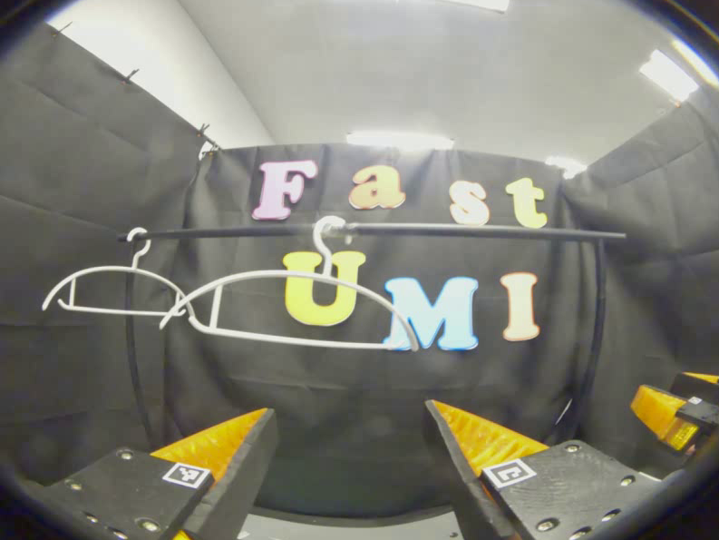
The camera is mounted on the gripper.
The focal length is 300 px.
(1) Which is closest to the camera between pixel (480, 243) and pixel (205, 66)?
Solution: pixel (480, 243)
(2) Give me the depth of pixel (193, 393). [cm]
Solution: 97.3 cm
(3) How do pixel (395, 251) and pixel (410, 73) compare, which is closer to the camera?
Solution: pixel (395, 251)
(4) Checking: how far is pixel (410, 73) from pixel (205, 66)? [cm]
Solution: 172.0 cm
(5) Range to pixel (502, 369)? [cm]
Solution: 94.1 cm
